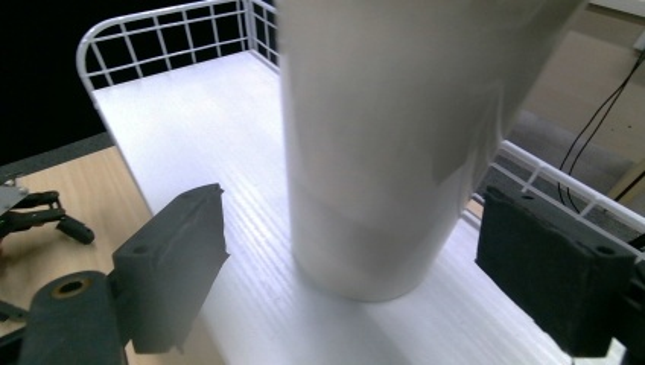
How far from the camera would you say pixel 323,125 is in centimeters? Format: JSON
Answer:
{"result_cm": 10.7}
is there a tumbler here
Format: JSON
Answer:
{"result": true}
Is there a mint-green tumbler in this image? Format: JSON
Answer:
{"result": false}
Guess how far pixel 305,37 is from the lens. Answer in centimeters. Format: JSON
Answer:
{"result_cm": 9.5}
